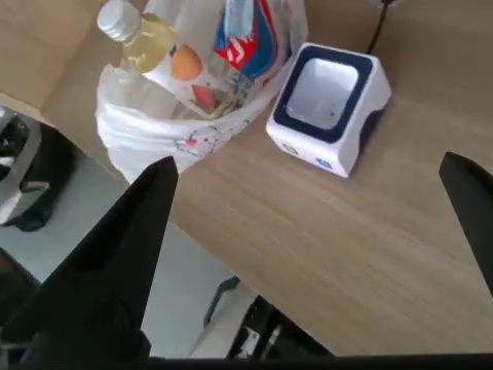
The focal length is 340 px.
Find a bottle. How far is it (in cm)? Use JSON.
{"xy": [162, 58], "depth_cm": 36.7}
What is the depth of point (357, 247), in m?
0.345
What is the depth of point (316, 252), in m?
0.362
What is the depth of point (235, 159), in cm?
44.5
